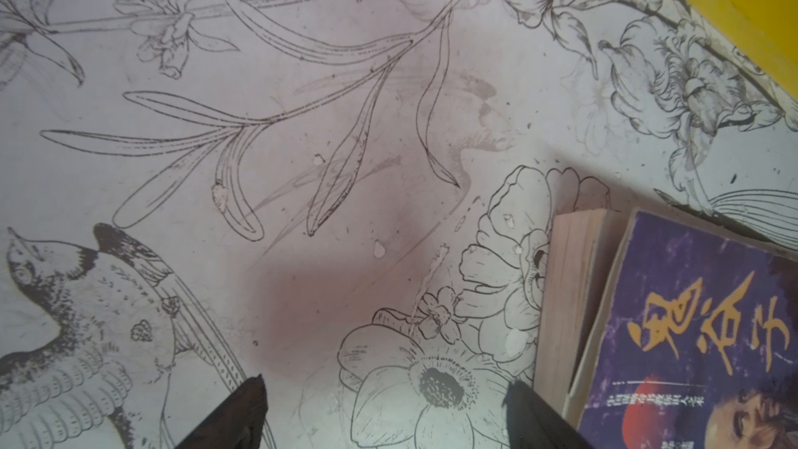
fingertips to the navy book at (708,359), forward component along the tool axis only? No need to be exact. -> That'd be 0.04 m.
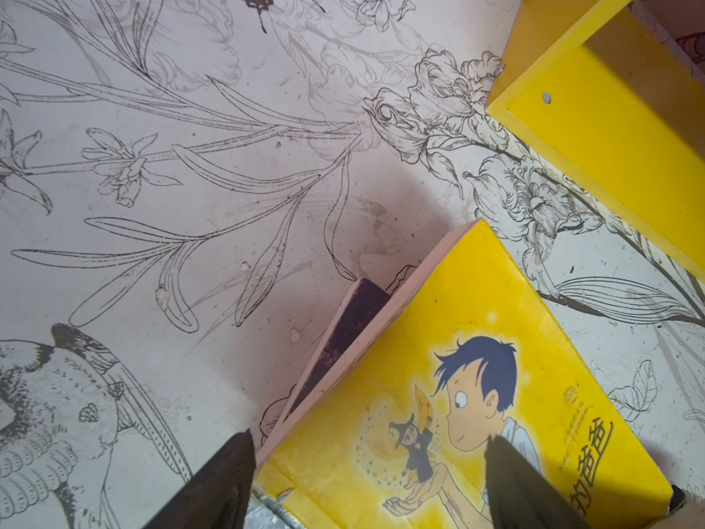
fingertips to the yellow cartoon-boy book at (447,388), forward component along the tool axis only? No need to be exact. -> That'd be 0.05 m.
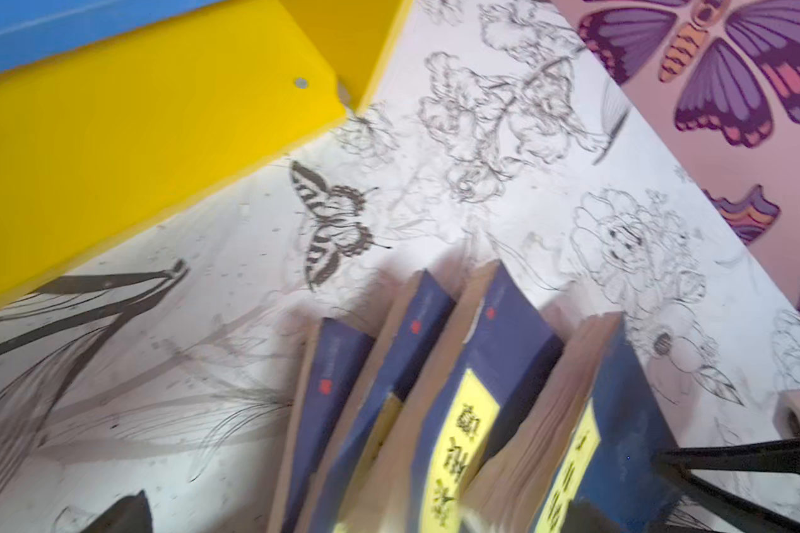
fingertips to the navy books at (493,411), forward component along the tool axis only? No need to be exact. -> That'd be 0.12 m.
